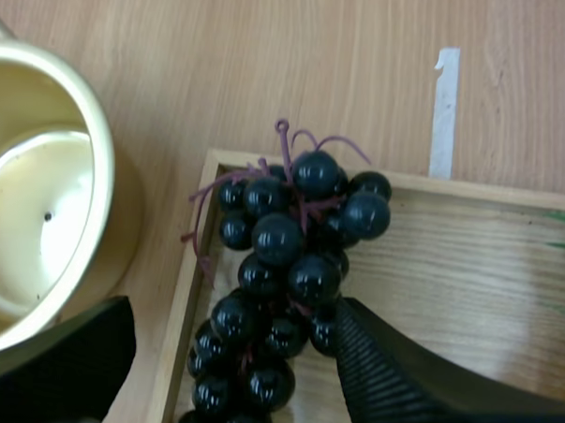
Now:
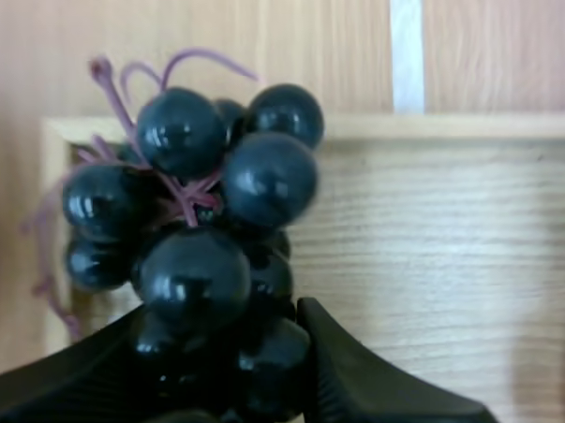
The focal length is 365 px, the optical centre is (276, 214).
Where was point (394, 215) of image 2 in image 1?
[419, 245]
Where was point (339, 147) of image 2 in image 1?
hidden
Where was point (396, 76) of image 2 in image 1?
[433, 155]
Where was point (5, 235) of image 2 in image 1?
[158, 216]
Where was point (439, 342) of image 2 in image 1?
[441, 342]
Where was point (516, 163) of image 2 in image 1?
[512, 223]
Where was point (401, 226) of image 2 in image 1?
[423, 253]
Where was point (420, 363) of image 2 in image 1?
hidden
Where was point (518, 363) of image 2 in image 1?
[501, 370]
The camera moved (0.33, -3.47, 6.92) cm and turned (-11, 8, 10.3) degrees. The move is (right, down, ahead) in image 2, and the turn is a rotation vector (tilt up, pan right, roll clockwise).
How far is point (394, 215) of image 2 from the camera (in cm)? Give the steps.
Match in image 1: (419, 245)
Lens distortion: small
With the camera's turn undone = (419, 245) rotated by (11, -8, -10.3) degrees = (361, 154)
Disparity in y = 154 − 215 = -61 px
Pixels from centre = 154 − 214 = -60 px
Depth = (focal length × move down − pixels from centre × move ahead) ÷ disparity = (365 × (-3.47) − (-60) × 6.92) ÷ (-61) = (-1266.55 − (-415.2)) ÷ (-61) = -851.35 ÷ (-61) = 14.0 cm
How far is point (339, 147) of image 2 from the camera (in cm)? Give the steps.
Match in image 1: hidden, so can't triangulate
Estimated depth ≈ 14.0 cm
